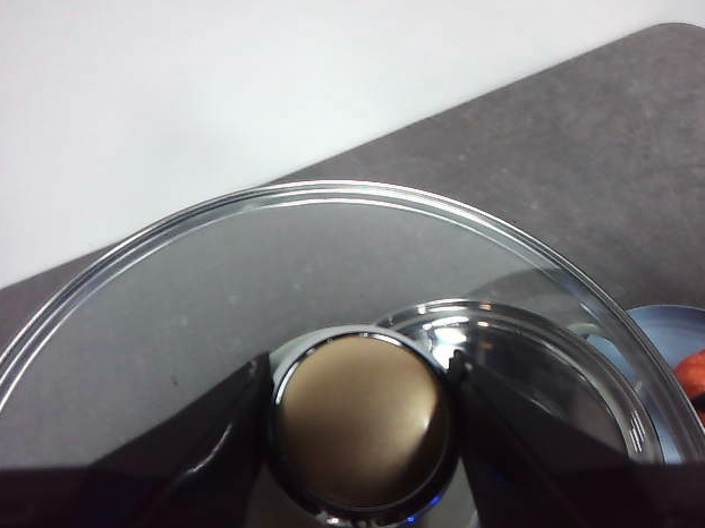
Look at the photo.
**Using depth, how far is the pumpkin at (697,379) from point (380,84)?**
About 57.0 cm

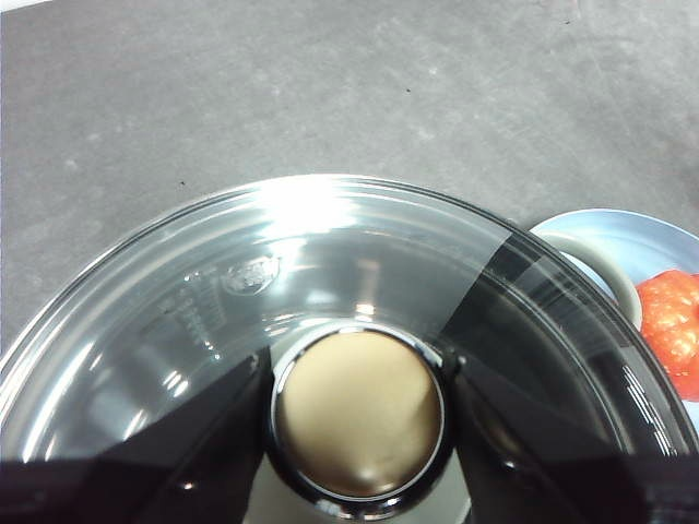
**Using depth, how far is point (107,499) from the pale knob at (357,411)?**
About 5.5 cm

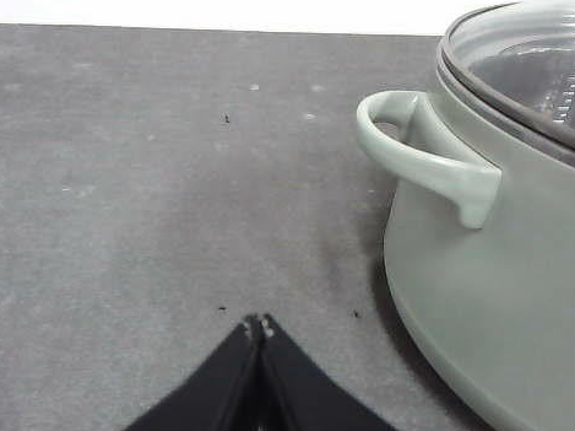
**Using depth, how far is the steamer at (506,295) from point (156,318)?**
About 17.3 cm

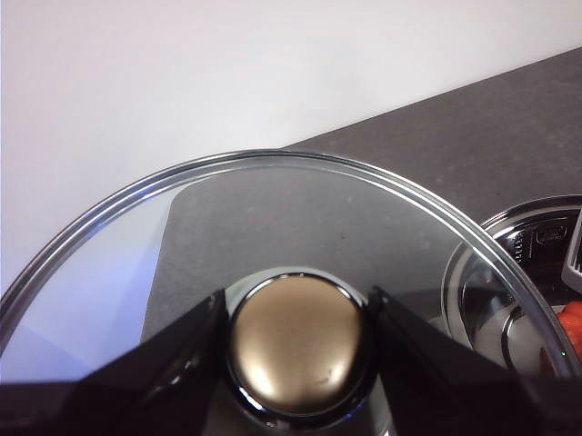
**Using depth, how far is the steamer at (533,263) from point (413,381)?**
About 41.2 cm

